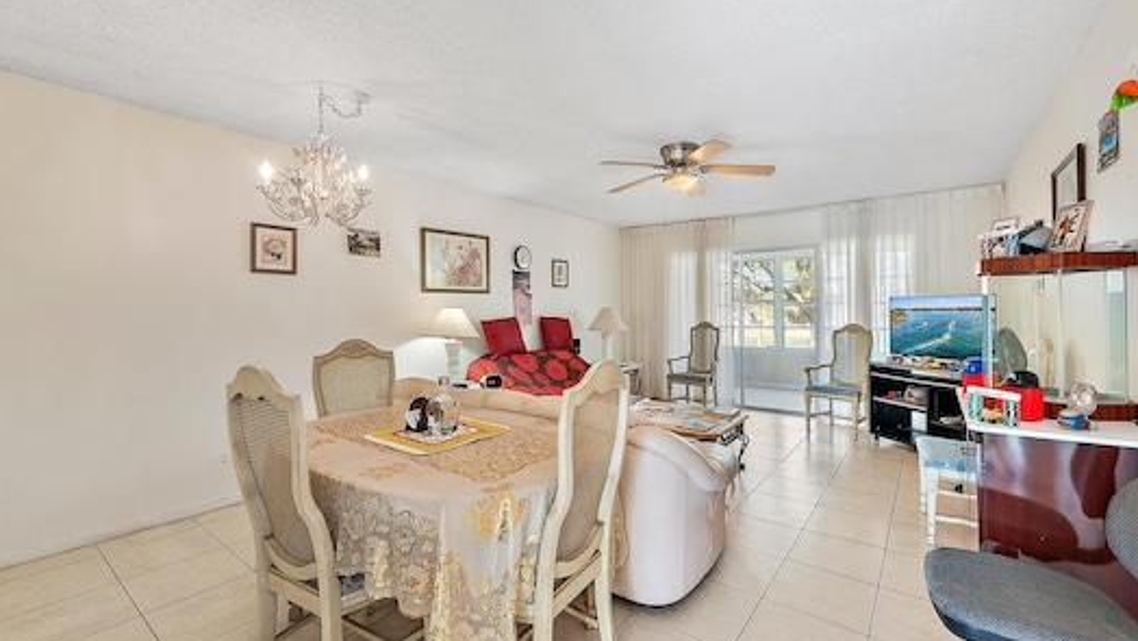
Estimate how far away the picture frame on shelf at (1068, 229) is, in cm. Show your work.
Opposite edges: (1075, 202), (1066, 252)
Real size: about 21.4 cm
Size in the image = sqrt((1075 - 1066)^2 + (252 - 202)^2) = 51 px
Focal length: about 480 px
Distance from the camera = focal length * real size / size in the image = 480 * 21.4 / 51 = 201.4 cm
